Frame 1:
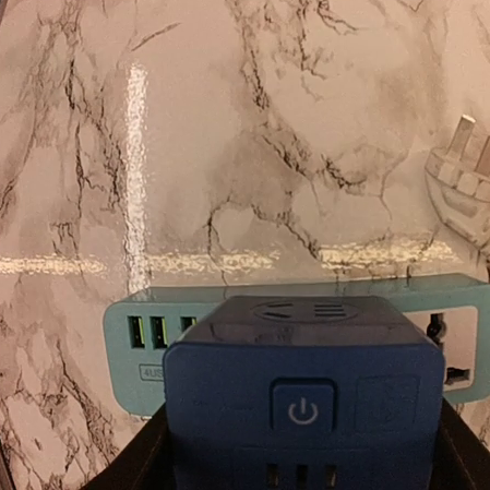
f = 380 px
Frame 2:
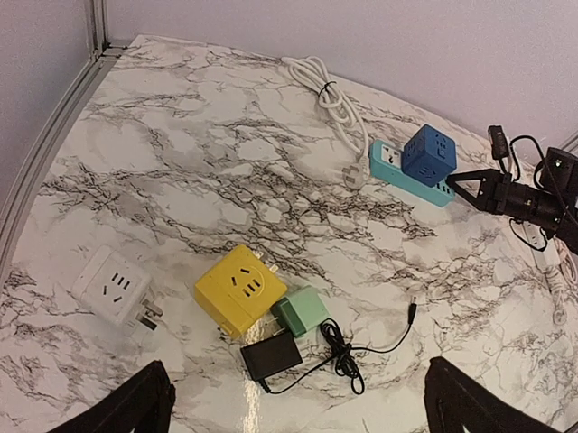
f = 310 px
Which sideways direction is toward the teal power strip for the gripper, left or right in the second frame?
right
